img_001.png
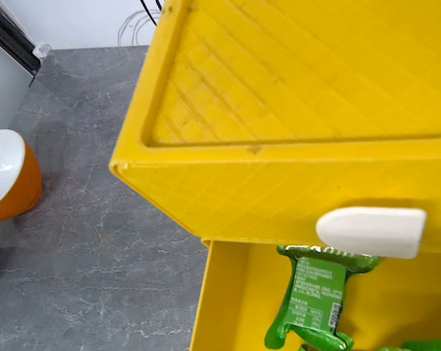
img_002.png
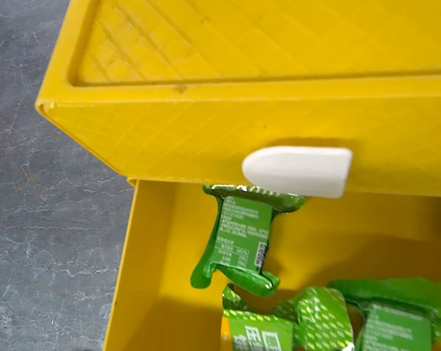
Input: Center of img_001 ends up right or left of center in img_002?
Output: left
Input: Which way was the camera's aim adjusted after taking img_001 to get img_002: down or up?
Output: down
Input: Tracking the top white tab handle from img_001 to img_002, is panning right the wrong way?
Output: yes
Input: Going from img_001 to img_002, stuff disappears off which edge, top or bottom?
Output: top
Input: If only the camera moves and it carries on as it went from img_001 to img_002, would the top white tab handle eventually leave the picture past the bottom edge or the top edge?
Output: the top edge
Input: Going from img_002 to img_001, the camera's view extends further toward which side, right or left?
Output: left
